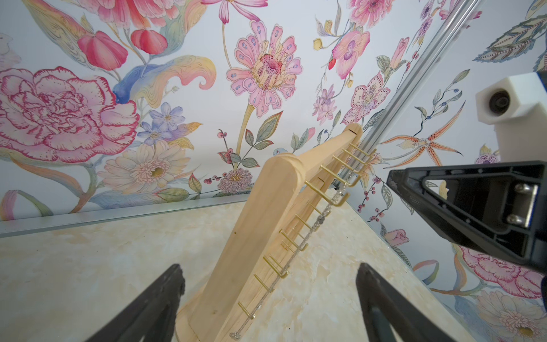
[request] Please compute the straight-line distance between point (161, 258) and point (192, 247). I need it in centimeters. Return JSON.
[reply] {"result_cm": 5}
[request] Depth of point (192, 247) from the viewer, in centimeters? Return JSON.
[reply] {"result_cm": 34}
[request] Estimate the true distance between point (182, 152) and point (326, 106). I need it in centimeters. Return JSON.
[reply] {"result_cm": 35}
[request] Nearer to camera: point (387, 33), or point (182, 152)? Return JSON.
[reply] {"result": "point (182, 152)"}
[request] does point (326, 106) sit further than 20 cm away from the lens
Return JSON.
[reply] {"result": true}
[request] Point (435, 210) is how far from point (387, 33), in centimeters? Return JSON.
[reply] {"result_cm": 46}
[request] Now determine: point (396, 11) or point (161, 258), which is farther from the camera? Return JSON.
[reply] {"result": "point (396, 11)"}
